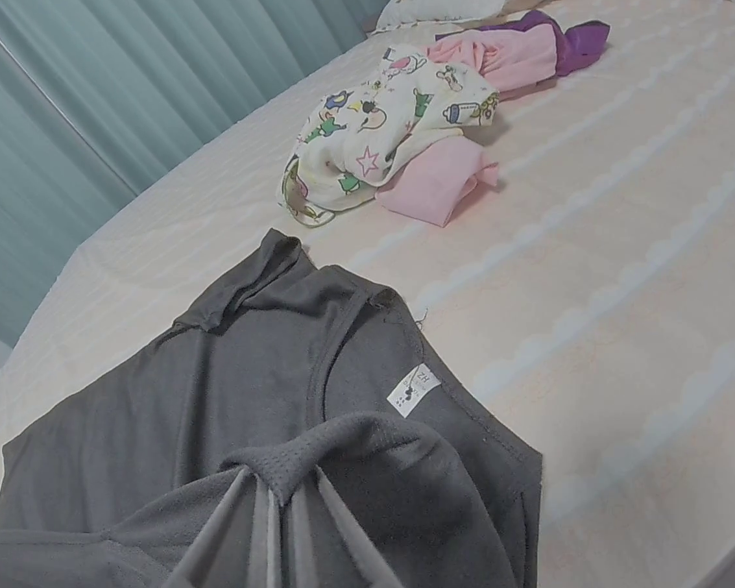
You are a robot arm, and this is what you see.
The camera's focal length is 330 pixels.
What distance separates the spot at pixel x=72, y=232 from the camera?
[1] 246 cm
[2] 132 cm
2

please estimate depth for the spot at pixel x=447, y=228
[1] 8 cm
[2] 29 cm
[3] 4 cm
[4] 16 cm
2

So how far away from us is the spot at pixel x=39, y=437 in this picture?
[1] 16 cm
[2] 29 cm
2

How far does the spot at pixel x=281, y=133 lie from the point of view of this shot?
[1] 69 cm
[2] 37 cm
1

Say the depth of the spot at pixel x=557, y=179.
[1] 49 cm
[2] 85 cm
[3] 149 cm
[4] 28 cm
4

Need the farther of the spot at pixel x=340, y=216 and the spot at pixel x=180, y=414 from the camera.
[1] the spot at pixel x=340, y=216
[2] the spot at pixel x=180, y=414
1

